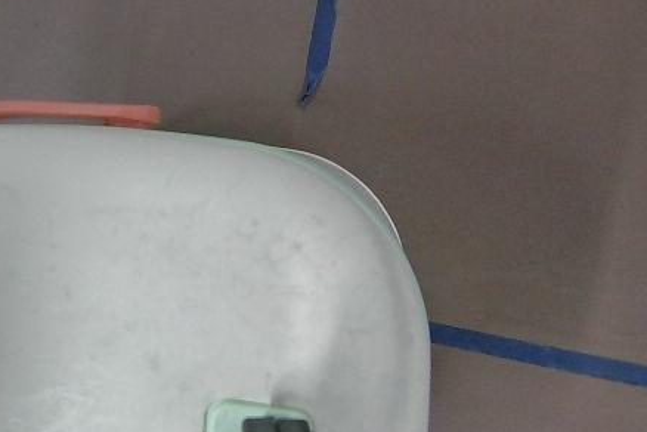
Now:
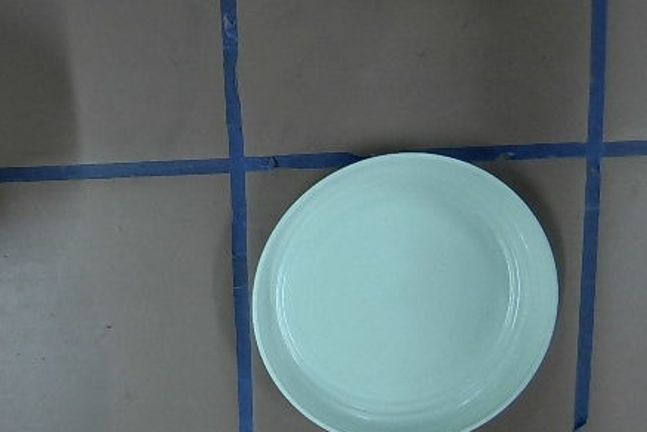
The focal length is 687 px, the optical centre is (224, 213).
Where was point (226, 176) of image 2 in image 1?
out of view
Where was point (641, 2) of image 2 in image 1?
out of view
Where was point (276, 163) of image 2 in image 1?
out of view
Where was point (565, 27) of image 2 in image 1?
out of view
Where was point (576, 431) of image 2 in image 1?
out of view
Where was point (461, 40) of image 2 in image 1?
out of view
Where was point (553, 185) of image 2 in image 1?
out of view
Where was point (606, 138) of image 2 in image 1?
out of view
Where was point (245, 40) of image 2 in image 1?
out of view
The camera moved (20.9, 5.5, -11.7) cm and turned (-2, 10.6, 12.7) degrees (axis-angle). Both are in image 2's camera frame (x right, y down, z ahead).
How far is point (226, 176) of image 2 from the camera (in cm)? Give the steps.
In image 1: out of view, so can't triangulate
Depth by eye ≈ 46.7 cm
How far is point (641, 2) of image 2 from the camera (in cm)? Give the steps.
In image 1: out of view, so can't triangulate
Depth by eye ≈ 44.5 cm
